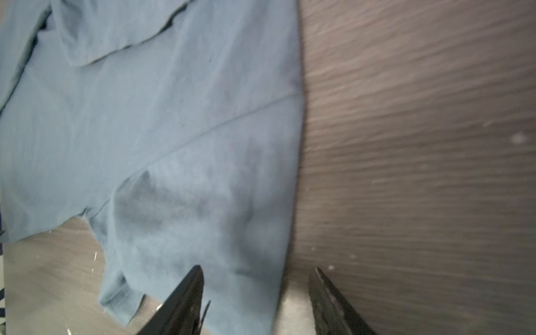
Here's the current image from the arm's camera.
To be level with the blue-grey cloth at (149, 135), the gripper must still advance 9 centimetres.
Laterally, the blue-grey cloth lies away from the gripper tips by 8 centimetres to the left.
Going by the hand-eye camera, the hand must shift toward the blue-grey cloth up.
